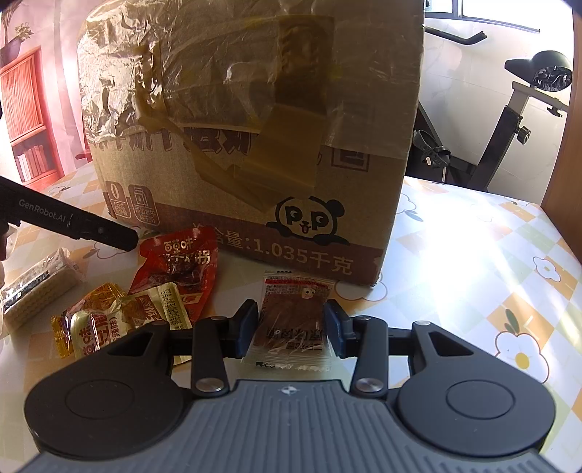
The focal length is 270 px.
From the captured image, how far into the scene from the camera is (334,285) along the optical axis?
191 mm

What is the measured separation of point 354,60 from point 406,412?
0.138 metres

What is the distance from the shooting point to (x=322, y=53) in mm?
110

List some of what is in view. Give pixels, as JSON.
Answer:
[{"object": "clear-wrapped brown jerky packet", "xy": [292, 318]}, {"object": "pale wafer bar", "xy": [36, 291]}]

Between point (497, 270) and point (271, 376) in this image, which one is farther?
point (497, 270)

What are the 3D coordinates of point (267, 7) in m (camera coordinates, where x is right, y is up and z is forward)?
(-0.011, 0.120, 0.101)

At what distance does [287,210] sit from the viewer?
0.173m

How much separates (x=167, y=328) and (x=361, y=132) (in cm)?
12.4

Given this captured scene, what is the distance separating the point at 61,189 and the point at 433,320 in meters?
0.572

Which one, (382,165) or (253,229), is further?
(253,229)

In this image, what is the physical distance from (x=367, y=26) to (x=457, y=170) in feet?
2.976

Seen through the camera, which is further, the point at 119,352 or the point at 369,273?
the point at 369,273

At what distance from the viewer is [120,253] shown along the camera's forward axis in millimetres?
221

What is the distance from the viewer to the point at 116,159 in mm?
204

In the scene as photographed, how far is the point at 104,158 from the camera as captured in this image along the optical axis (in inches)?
8.33

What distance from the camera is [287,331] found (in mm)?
138

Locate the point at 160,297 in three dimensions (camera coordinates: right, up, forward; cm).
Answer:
(-8.5, -3.7, 16.3)

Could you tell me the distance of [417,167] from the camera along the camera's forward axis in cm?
79.6
